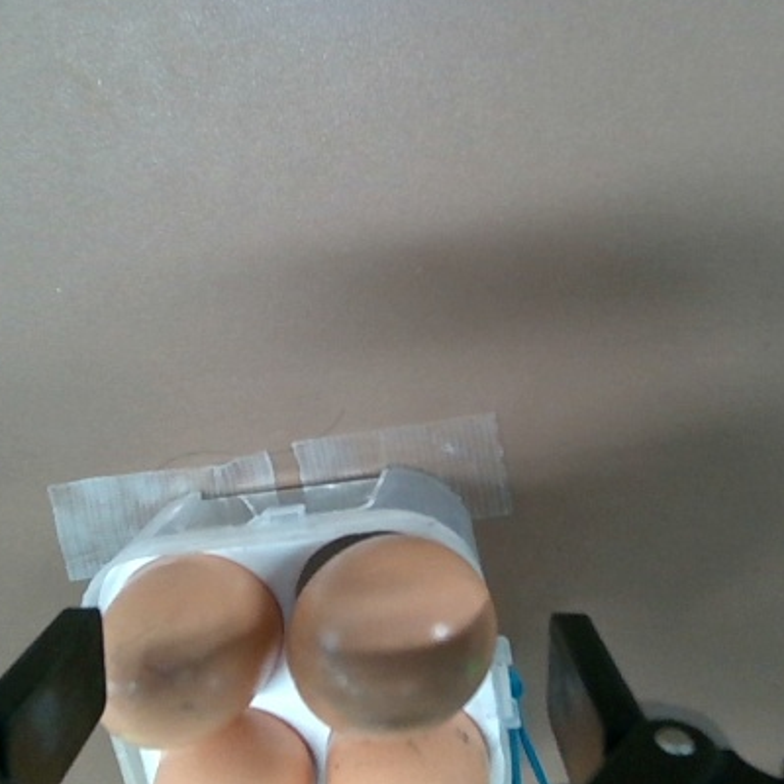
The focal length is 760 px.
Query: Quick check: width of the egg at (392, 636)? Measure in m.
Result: About 0.046 m across.
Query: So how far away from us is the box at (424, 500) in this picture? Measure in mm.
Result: The box at (424, 500) sits about 200 mm away.
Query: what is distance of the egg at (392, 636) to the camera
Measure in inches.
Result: 6.3 in.
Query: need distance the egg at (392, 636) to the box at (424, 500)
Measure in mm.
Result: It comes to 47 mm.
